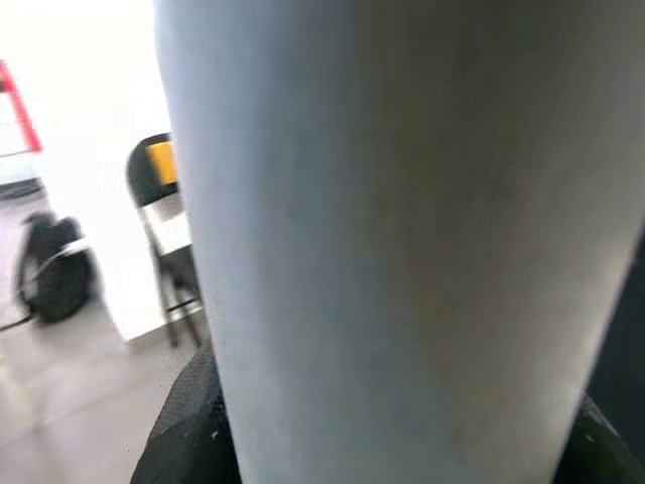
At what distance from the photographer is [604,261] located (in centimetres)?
5.1

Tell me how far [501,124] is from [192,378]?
5.8cm

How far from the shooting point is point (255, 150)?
0.154 ft

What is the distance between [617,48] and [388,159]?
0.087 ft

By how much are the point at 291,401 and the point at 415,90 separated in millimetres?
44

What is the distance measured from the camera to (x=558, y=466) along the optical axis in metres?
0.061

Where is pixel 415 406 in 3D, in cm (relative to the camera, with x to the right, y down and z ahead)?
(1.3, 2.3, 5.5)

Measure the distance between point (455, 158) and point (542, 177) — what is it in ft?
0.034

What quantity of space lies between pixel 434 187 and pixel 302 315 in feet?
0.075

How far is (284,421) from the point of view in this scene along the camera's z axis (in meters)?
0.059

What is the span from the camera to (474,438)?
5.7cm

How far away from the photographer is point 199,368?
6.8 cm

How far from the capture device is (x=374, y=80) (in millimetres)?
43

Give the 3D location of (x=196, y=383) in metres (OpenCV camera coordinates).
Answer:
(-0.020, 0.024, 0.065)

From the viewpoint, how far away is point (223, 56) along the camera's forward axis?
4.5cm

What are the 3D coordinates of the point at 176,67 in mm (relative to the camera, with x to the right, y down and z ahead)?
(-18, -21, 49)

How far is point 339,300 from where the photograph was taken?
5.1 centimetres
